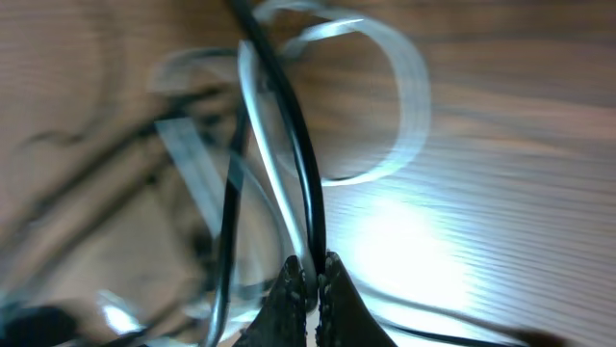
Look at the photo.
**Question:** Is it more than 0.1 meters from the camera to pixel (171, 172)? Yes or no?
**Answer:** Yes.

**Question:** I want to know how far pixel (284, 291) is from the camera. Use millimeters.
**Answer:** 71

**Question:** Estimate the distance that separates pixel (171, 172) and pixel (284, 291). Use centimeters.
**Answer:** 26.2

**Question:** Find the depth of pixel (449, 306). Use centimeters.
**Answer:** 19.4

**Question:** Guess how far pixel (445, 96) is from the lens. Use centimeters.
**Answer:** 16.5

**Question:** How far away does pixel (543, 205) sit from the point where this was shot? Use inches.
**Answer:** 6.1

